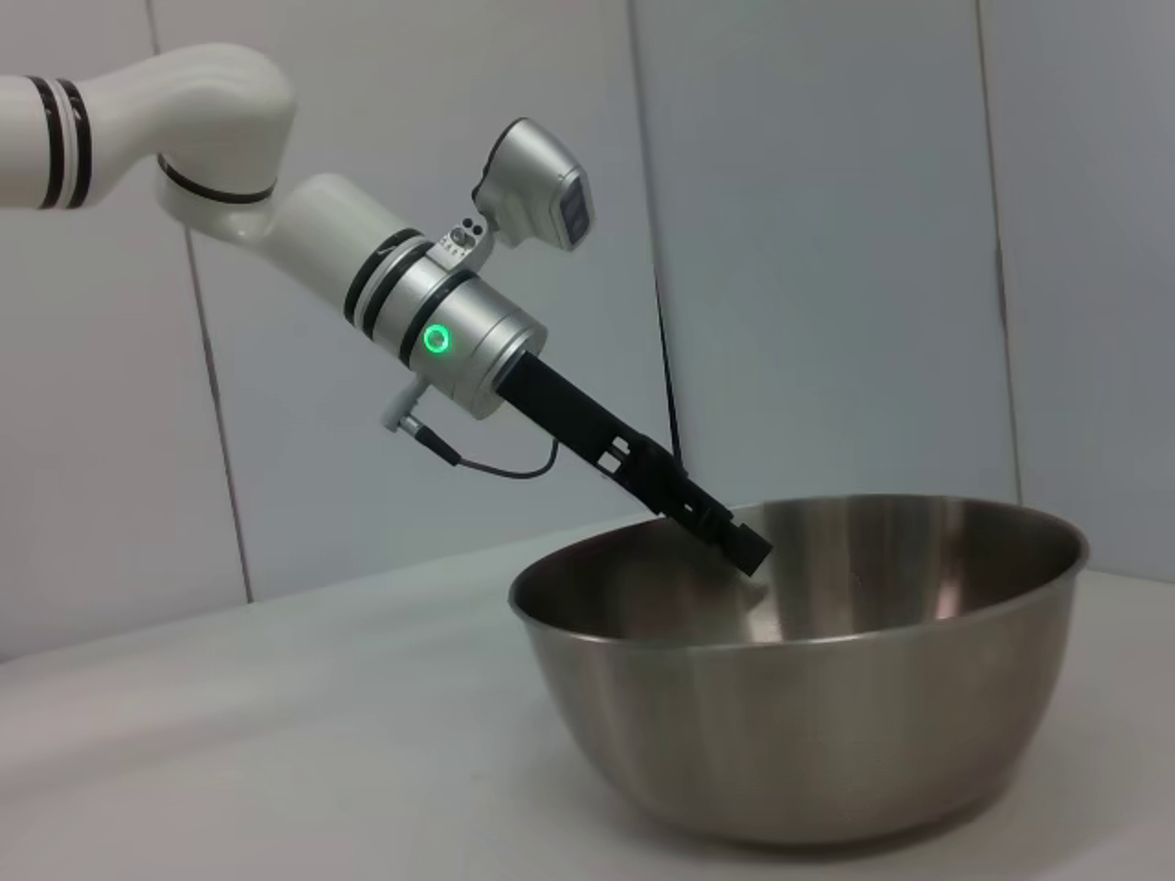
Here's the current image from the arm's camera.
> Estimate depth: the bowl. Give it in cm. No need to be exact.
35cm
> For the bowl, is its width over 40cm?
no
